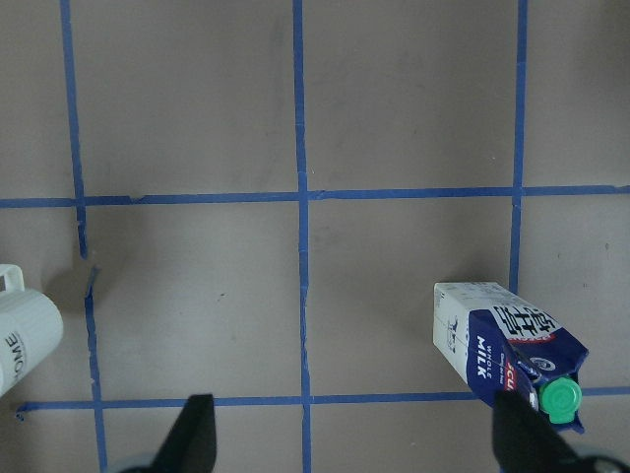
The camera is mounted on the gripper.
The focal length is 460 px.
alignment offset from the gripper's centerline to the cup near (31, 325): 28 cm to the left; 6 cm down.
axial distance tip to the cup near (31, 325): 27 cm.
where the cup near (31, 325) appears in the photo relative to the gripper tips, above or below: Above.
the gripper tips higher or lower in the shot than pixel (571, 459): Higher.
